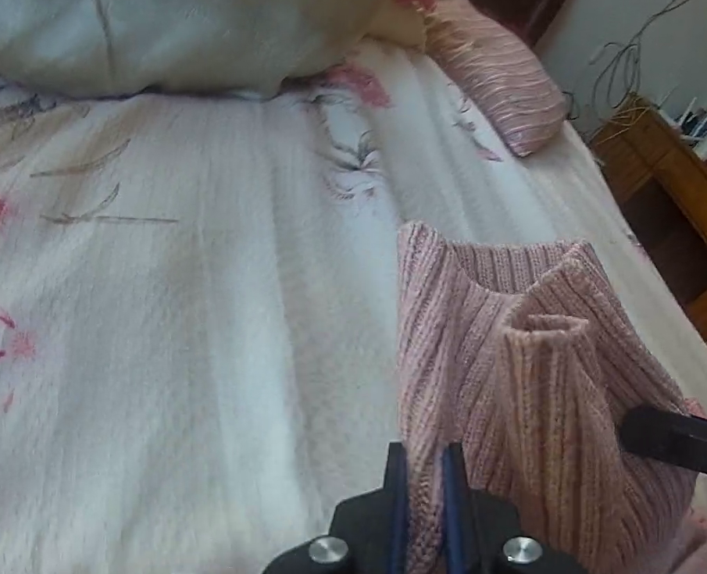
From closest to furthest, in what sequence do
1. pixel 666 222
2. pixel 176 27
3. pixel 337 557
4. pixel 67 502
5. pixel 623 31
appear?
pixel 337 557 < pixel 67 502 < pixel 176 27 < pixel 623 31 < pixel 666 222

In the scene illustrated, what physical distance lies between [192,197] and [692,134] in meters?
2.25

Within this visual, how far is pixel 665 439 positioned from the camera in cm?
14.1

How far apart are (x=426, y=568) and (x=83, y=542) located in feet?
0.40

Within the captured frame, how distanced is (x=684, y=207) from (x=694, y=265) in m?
0.26

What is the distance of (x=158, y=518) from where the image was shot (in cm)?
15.0

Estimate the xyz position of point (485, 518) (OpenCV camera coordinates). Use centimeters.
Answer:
(2.6, 4.6, 8.6)

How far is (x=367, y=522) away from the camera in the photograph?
0.296ft

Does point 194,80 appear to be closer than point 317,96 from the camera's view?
Yes

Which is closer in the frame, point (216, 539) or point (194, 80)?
point (216, 539)

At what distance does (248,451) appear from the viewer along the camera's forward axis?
0.18 m

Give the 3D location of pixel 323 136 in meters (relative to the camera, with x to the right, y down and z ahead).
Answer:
(-0.027, -0.127, 0.395)

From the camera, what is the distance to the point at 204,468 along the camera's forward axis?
17.2cm

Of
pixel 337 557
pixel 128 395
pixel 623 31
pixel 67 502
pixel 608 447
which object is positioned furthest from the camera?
pixel 623 31

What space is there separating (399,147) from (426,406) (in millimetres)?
357

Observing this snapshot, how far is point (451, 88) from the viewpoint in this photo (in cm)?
66.0

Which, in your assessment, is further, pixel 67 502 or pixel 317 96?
pixel 317 96

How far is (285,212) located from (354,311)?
0.275ft

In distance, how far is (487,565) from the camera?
0.238 feet

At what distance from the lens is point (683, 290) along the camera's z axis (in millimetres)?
1668

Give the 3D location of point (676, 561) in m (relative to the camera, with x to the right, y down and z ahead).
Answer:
(0.220, 0.187, 0.237)

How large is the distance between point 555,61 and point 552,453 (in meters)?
1.89

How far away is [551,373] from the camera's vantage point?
4.74 inches
